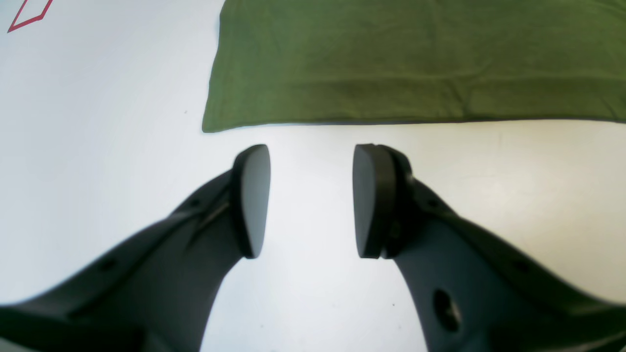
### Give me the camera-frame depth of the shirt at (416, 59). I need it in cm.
23

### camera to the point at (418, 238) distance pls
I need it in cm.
8

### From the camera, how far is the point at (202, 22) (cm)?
28

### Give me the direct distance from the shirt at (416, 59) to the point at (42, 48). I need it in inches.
16

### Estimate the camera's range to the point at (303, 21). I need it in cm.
26

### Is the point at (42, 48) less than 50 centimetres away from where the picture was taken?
Yes.

